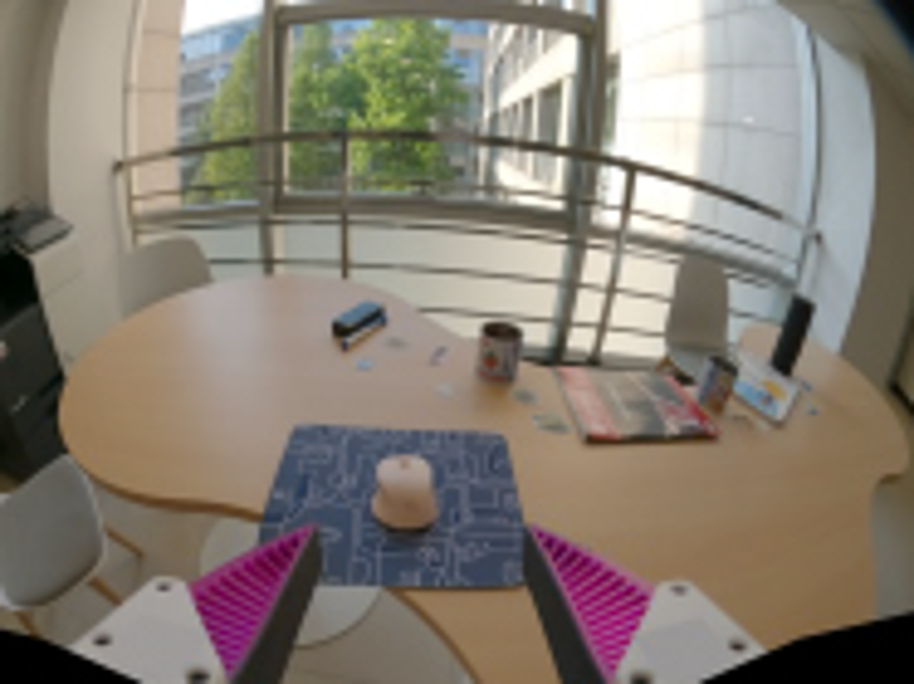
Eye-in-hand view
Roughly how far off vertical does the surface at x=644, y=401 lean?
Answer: 89 deg.
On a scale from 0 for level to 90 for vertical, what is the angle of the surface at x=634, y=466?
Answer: 0 deg.
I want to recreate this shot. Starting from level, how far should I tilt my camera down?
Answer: 27 deg.
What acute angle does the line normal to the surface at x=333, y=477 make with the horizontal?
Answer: 87 deg.
